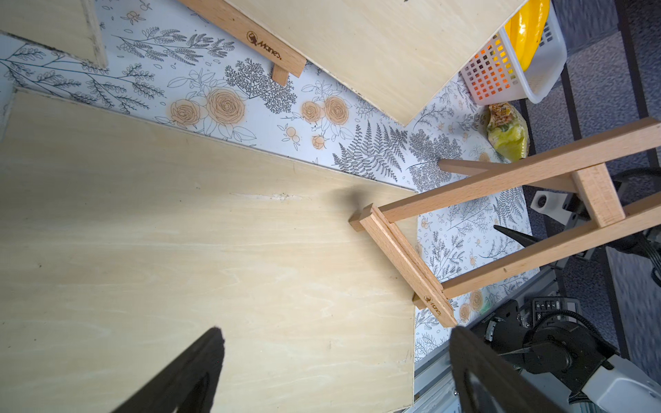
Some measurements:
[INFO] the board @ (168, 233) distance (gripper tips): 207 mm
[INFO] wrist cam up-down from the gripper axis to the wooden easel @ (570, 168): 24 mm up
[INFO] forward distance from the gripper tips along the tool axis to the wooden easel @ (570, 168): 130 mm
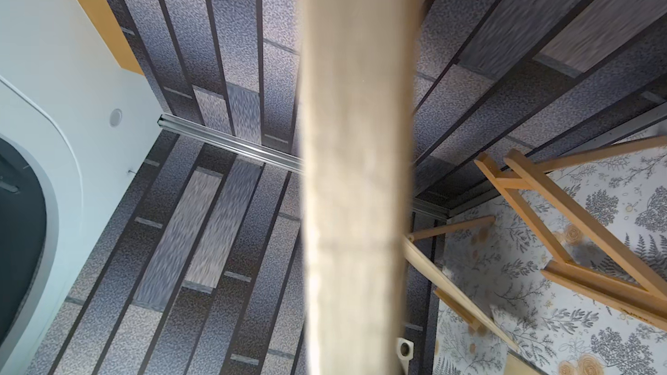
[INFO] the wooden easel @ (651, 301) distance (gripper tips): 448 mm
